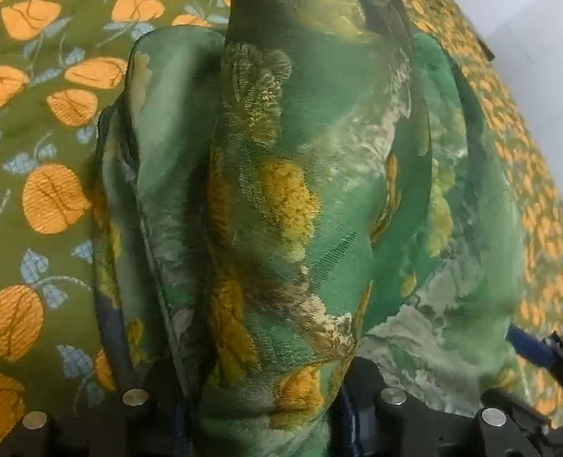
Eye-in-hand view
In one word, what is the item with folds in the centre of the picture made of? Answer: Fabric
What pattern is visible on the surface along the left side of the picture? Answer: It has orange rounded motifs and small pale blue leaf-like shapes on an olive green background.
Work out which of pixel 365,238 and pixel 60,188 is closer to the camera. Answer: pixel 365,238
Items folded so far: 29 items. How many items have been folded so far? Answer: A total of 29 items have been folded so far.
What's the camera depth reading for the point at pixel 307,187 in centimeters? Round it. Answer: 7 centimeters
depth of pixel 34,251
Measure in centimeters. Round it. Answer: 11 centimeters
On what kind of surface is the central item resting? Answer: A patterned cloth covering
Estimate the distance that separates the point at pixel 307,187 and pixel 34,251. Measure in centimeters. Round it. Answer: 11 centimeters
